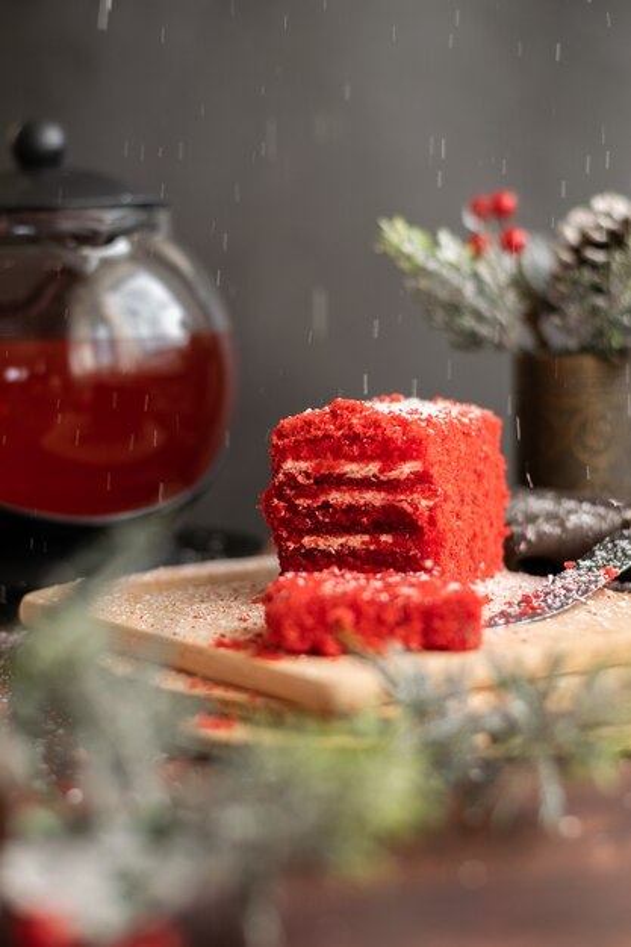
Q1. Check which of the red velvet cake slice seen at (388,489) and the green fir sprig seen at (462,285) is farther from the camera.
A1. the green fir sprig

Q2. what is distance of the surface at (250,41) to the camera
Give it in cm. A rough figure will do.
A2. around 99cm

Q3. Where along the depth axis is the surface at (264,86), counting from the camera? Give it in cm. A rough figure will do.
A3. around 100cm

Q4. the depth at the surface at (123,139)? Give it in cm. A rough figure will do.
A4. around 98cm

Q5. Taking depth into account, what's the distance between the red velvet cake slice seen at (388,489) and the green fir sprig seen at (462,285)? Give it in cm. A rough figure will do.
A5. around 20cm

